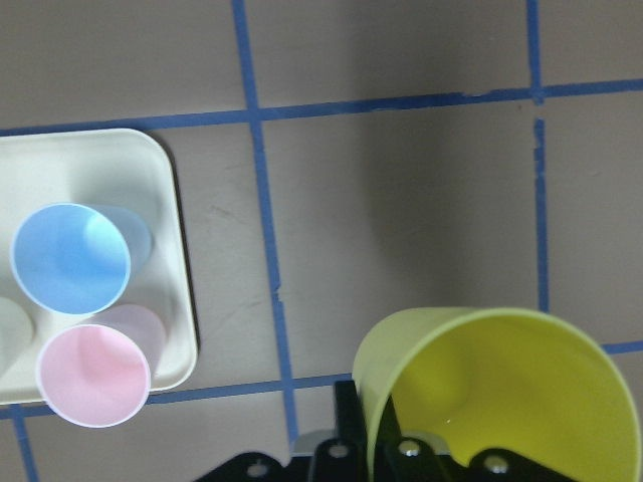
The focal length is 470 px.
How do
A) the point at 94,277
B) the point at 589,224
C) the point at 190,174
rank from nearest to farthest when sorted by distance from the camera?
the point at 94,277
the point at 190,174
the point at 589,224

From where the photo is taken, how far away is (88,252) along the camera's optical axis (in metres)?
0.36

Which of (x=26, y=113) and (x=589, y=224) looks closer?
(x=26, y=113)

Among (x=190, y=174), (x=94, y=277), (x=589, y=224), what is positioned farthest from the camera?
(x=589, y=224)

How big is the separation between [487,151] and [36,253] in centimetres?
35.4

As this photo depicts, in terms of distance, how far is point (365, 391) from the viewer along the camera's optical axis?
0.497ft

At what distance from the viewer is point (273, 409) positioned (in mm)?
425

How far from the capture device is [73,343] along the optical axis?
32.6cm

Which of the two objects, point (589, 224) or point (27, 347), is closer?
point (27, 347)

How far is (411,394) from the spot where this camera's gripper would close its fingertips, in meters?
0.06

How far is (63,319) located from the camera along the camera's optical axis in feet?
1.28

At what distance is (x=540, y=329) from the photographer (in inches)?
6.34

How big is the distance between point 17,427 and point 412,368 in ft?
1.26

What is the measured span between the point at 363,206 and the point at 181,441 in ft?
0.88

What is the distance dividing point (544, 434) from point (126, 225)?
285mm

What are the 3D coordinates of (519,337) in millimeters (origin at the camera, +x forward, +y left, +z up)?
(174, -73, -36)

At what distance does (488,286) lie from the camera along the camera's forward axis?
419 millimetres

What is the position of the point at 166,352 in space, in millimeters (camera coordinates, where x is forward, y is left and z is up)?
(402, 136, -95)

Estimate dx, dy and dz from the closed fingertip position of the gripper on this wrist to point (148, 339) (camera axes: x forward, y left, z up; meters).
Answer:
(0.187, 0.144, -0.015)

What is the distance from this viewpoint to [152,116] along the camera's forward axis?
0.38m

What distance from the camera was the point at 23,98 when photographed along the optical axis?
36.6cm

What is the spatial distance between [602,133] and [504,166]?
0.295ft

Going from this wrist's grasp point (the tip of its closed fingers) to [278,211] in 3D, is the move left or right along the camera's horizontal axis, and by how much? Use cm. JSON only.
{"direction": "left", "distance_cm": 5.1}

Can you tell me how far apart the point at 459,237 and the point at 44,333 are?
36.4 cm

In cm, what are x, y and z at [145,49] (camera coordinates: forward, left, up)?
(36.6, 14.1, 15.2)

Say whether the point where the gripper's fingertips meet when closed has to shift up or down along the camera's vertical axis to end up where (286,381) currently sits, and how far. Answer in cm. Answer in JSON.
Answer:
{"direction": "down", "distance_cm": 6.8}
